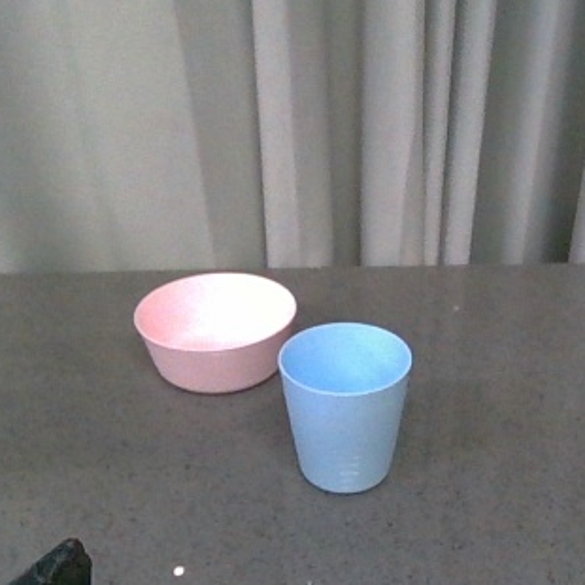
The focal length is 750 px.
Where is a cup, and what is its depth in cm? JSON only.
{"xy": [346, 370], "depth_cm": 47.3}
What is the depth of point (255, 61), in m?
0.624
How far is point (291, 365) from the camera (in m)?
0.445
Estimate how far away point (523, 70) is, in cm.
64.5
